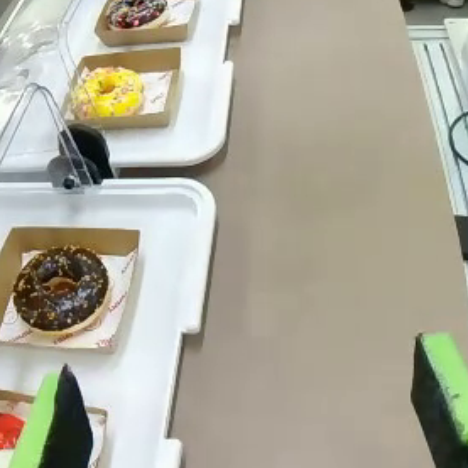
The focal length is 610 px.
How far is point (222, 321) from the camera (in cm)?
54.7
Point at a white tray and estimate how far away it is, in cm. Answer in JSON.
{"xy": [127, 380], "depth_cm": 49.7}
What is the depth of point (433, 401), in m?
0.110
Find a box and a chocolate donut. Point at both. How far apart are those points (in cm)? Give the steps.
Box: at (149, 34), depth ≈ 86.4 cm
Chocolate donut: at (63, 288), depth ≈ 56.2 cm
Gap across the image ≈ 32.1 cm
Depth gap = 86.4 − 56.2 = 30.2 cm
Distance = √(gap across the image² + depth gap²) = √(32.1² + 30.2²) = 44.1 cm
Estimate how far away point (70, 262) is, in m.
0.576
